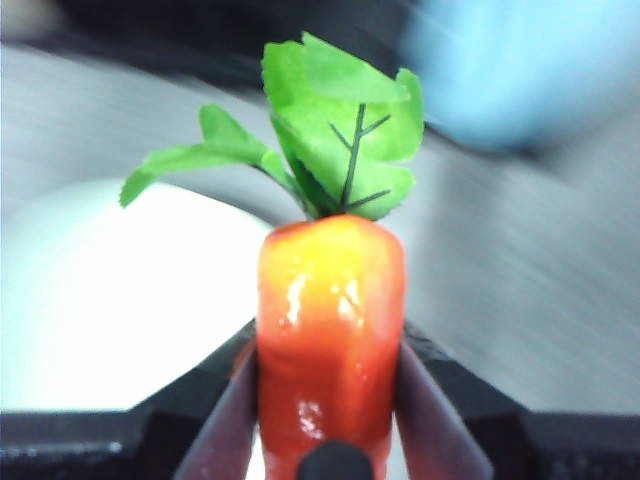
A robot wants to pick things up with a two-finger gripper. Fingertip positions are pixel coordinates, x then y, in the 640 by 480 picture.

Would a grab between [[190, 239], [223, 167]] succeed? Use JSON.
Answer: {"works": true}

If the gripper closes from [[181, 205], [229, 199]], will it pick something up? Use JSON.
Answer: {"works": false, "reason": "slips"}

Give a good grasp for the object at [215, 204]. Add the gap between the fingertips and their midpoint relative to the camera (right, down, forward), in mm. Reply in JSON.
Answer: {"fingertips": [[192, 224], [217, 181]], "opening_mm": 30, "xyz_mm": [-73, -22, 269]}

